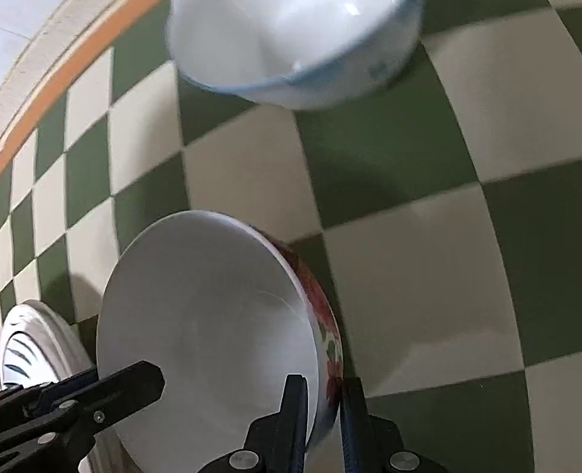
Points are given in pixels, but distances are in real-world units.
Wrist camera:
The distance of pixel [389, 82] from pixel [341, 258] is about 85 millimetres.
For pixel [362, 8] versus pixel [140, 164], closer to the camera is pixel [362, 8].
Seen from the camera, pixel [536, 234] lies at a depth of 125 millimetres.
